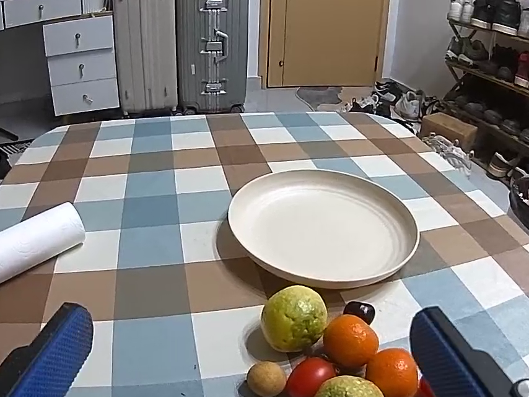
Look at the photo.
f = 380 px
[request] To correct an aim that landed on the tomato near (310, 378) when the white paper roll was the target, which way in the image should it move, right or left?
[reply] Left
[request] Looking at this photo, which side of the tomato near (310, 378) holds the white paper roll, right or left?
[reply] Left
